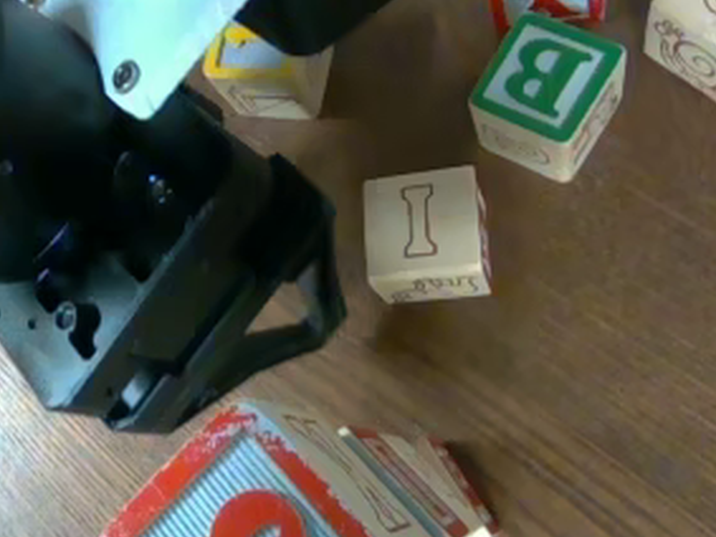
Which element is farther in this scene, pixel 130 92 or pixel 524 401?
pixel 524 401

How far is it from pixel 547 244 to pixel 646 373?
4.5 centimetres

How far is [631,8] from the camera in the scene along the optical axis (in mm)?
264

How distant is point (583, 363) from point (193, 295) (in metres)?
0.124

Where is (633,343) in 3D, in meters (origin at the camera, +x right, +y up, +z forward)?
(0.073, -0.021, 0.240)

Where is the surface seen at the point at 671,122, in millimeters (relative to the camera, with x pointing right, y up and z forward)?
(86, 41, 253)

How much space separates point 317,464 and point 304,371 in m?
0.155

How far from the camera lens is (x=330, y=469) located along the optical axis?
0.348 ft

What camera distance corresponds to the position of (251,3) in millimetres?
169

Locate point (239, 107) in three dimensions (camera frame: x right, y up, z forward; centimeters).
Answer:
(-4.1, 5.4, 27.7)

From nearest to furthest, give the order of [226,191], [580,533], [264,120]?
[226,191] → [580,533] → [264,120]

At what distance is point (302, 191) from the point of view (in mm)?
175

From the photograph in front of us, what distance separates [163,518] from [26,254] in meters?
0.077

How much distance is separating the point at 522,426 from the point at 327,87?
12.6 cm

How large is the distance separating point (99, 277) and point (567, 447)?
141mm

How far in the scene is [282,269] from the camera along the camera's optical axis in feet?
0.564

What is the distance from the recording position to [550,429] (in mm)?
239

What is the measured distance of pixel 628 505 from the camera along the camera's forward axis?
0.756 feet

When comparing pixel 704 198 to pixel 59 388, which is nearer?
pixel 59 388

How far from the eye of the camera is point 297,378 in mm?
259

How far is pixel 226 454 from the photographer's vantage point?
104mm

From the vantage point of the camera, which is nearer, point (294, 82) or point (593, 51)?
point (593, 51)

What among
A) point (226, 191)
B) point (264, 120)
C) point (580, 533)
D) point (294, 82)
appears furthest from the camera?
point (264, 120)
